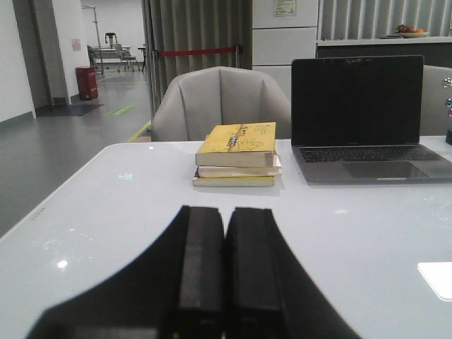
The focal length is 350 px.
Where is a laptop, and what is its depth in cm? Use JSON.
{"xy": [357, 105], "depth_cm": 80.8}
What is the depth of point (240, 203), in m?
0.58
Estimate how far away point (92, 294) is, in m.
0.07
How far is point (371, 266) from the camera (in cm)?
41.8
